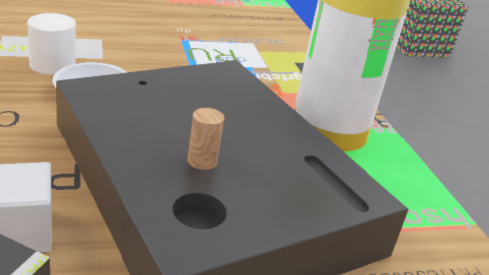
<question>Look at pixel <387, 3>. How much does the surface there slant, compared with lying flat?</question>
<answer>Around 90°</answer>
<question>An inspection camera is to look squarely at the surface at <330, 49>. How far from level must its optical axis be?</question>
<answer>Around 0°</answer>
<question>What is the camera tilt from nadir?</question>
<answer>Around 58°</answer>
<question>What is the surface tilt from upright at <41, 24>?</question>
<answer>Around 88°</answer>
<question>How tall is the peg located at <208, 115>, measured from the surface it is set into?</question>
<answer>Around 1 inch</answer>
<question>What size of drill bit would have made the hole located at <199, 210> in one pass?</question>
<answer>Around 1 inch</answer>
